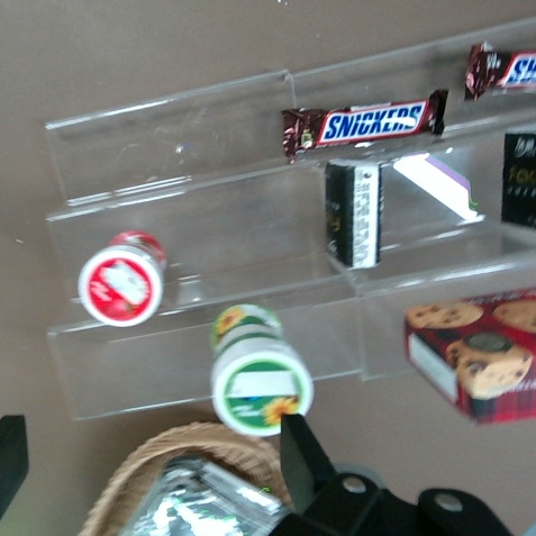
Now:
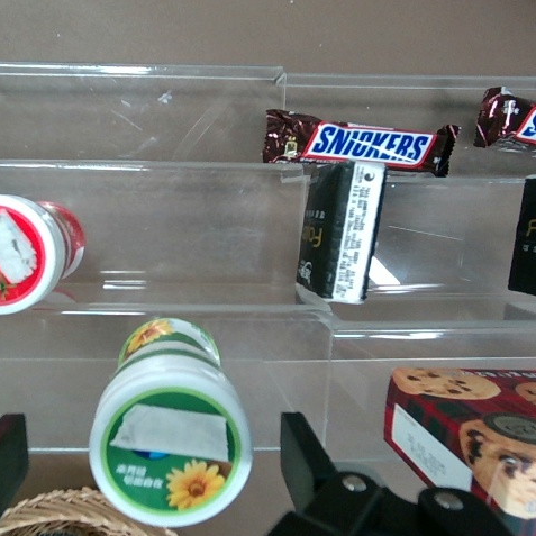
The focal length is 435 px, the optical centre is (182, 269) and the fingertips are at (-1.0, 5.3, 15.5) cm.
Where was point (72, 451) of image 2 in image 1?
[187, 401]
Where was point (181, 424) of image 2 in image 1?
[265, 379]
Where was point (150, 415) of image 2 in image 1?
[246, 378]
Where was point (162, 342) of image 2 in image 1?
[241, 327]
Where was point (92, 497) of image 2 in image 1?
[202, 428]
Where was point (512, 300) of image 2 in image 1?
[506, 232]
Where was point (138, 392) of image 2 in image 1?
[237, 367]
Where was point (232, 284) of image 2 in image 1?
[279, 262]
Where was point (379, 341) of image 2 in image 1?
[394, 289]
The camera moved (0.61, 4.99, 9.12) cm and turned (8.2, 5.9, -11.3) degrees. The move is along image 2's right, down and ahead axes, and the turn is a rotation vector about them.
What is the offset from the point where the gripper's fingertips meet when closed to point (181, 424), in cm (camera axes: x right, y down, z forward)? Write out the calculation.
In image 1: (265, 379)
Lens distortion: small
Corrected for the turn = (265, 379) rotated by (-8.2, -5.9, 11.3) degrees = (192, 457)
Shift in y = 457 − 424 = 33 px
Pixels from centre = 457 − 269 = 188 px
Depth = (focal length × move down − pixels from centre × move ahead) ÷ shift = (435 × 4.99 − 188 × 9.12) ÷ 33 = (2170.65 − 1714.56) ÷ 33 = 456.09 ÷ 33 = 13.8 cm
Right of the camera = (x − centre x) × depth ÷ focal length = (181 − 182) × 13.8 ÷ 435 = 0.0 cm
Down from the camera = (y − centre y) × depth ÷ focal length = (424 − 269) × 13.8 ÷ 435 = 4.9 cm
From the fingertips = (right, down, depth) − fingertips = (0.0, 4.9, 13.8) − (-1.0, 5.3, 15.5) = (1.0, -0.4, -1.7) cm
Would closing now pinch that exact spot? yes
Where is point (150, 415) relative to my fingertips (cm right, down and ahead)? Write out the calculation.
In image 1: (246, 378)
Lens distortion: small
Corrected for the turn = (246, 378) rotated by (-8.2, -5.9, 11.3) degrees = (173, 452)
Shift in y = 452 − 415 = 37 px
Pixels from centre = 452 − 269 = 183 px
Depth = (focal length × move down − pixels from centre × move ahead) ÷ shift = (435 × 4.99 − 183 × 9.12) ÷ 37 = (2170.65 − 1668.96) ÷ 37 = 501.69 ÷ 37 = 13.6 cm
Right of the camera = (x − centre x) × depth ÷ focal length = (150 − 182) × 13.6 ÷ 435 = -1.0 cm
Down from the camera = (y − centre y) × depth ÷ focal length = (415 − 269) × 13.6 ÷ 435 = 4.6 cm
From the fingertips = (right, down, depth) − fingertips = (-1.0, 4.6, 13.6) − (-1.0, 5.3, 15.5) = (0.0, -0.7, -1.9) cm
Would closing now pinch that exact spot? maybe
